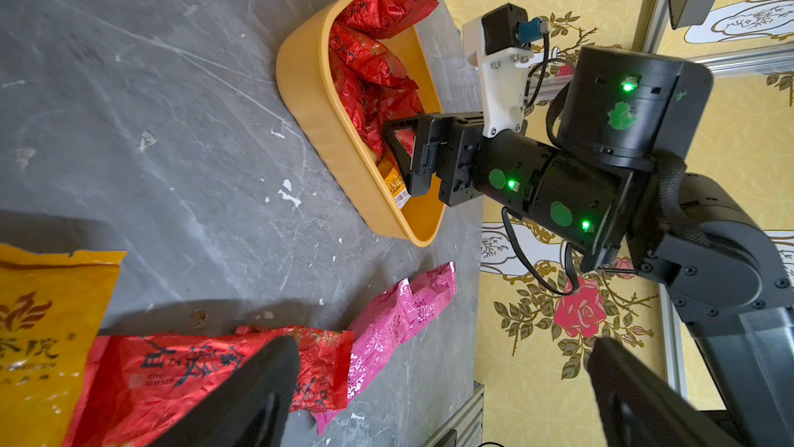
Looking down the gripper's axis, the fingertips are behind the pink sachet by 18.8 centimetres.
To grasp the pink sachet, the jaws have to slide left.
